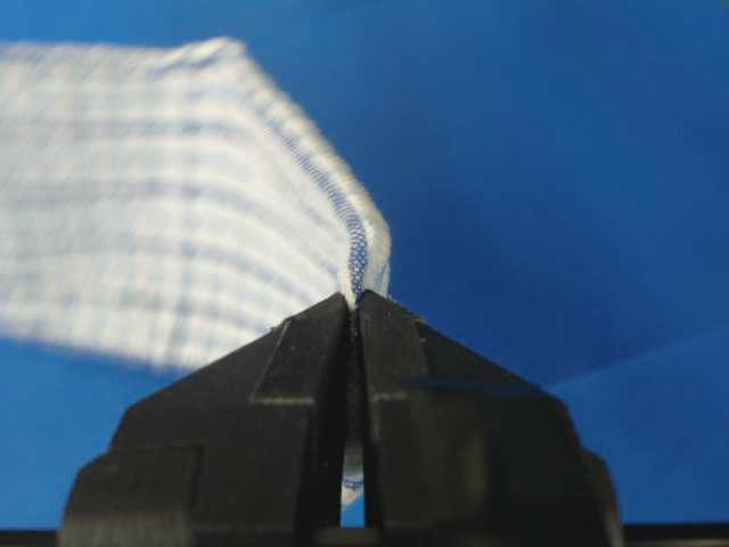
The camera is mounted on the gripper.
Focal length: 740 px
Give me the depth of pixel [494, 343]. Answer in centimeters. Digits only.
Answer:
32.7
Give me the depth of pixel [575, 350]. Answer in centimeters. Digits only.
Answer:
32.3
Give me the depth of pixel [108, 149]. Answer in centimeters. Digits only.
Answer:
39.0
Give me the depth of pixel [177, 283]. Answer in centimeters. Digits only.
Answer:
34.6
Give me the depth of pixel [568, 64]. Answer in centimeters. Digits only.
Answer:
41.0
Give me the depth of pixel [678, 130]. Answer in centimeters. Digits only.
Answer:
38.0
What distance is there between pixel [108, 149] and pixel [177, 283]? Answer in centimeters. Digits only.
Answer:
9.6
